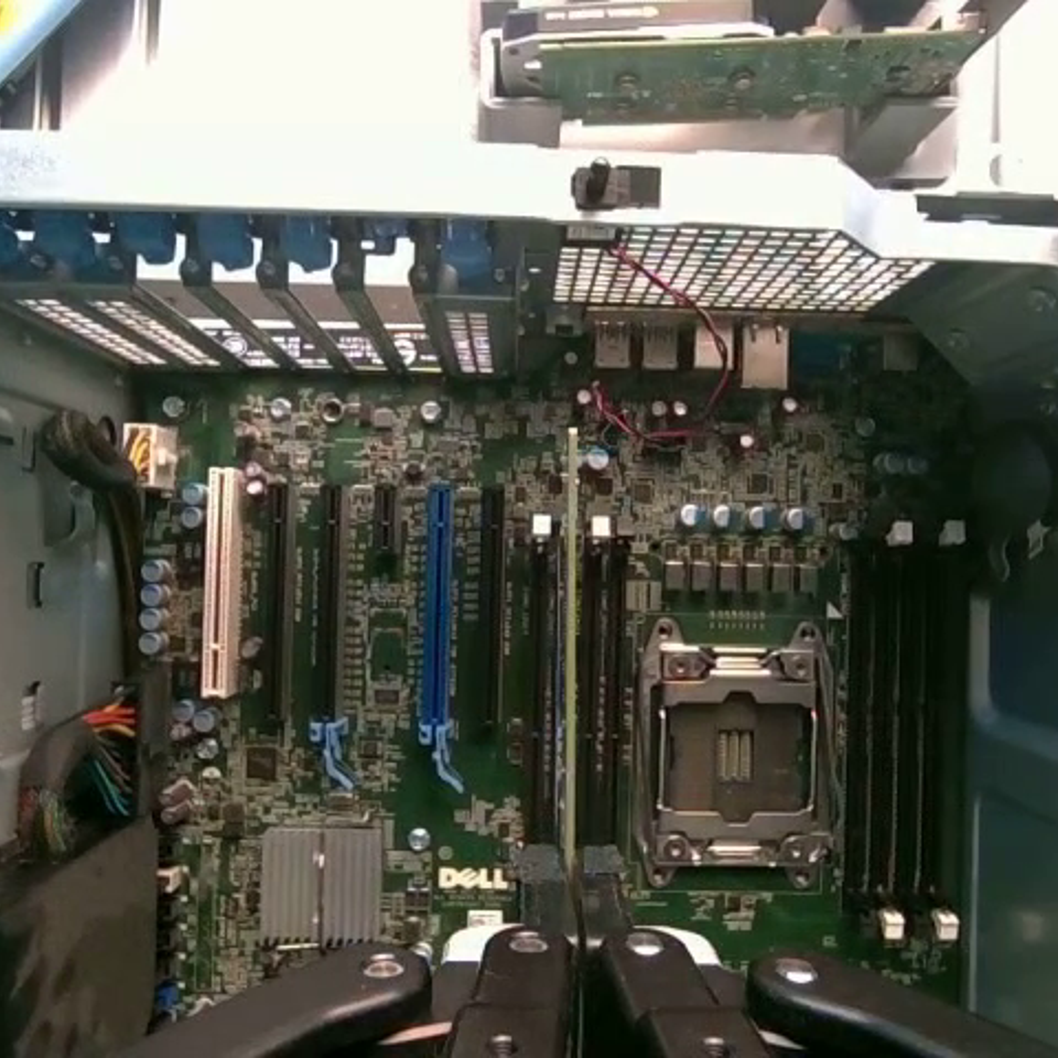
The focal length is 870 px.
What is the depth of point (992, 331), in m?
0.260
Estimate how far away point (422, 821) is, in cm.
33.5
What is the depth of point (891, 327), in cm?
31.5
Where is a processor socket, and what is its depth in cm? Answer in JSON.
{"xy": [737, 728], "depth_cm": 33.5}
